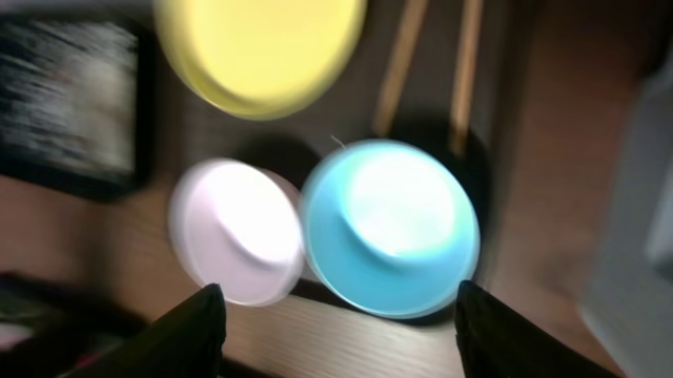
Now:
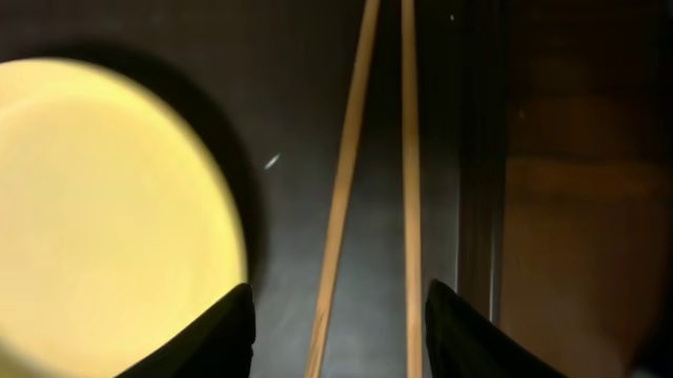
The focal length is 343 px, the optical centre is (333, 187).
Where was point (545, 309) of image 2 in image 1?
[572, 41]
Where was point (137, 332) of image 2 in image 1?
[285, 57]
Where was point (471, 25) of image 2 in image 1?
out of view
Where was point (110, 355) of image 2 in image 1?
[267, 74]
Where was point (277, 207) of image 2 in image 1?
out of view
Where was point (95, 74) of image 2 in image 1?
out of view
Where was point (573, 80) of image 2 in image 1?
out of view
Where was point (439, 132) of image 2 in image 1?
out of view
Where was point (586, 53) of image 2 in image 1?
out of view
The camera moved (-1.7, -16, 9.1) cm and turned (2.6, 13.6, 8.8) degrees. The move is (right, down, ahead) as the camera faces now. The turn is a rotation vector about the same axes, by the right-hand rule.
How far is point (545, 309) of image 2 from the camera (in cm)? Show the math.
Match in image 1: (572, 41)
Lens distortion: small
With the camera's turn undone = (572, 41) rotated by (-2.6, -13.6, -8.8) degrees = (444, 50)
Disparity in y = 50 - 309 = -259 px
Pixels from centre = 50 - 187 = -137 px
Depth = (focal length · move down - pixels from centre · move ahead) / disparity = (343 · (-16) - (-137) · 9.1) / (-259) = (-5488 - (-1246.7)) / (-259) = -4241.3 / (-259) = 16.4 cm
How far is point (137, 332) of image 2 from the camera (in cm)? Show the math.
Match in image 1: (285, 57)
Lens distortion: small
With the camera's turn undone = (285, 57) rotated by (-2.6, -13.6, -8.8) degrees = (179, 82)
Disparity in y = 82 - 332 = -250 px
Pixels from centre = 82 - 187 = -105 px
Depth = (focal length · move down - pixels from centre · move ahead) / disparity = (343 · (-16) - (-105) · 9.1) / (-250) = (-5488 - (-955.5)) / (-250) = -4532.5 / (-250) = 18.1 cm
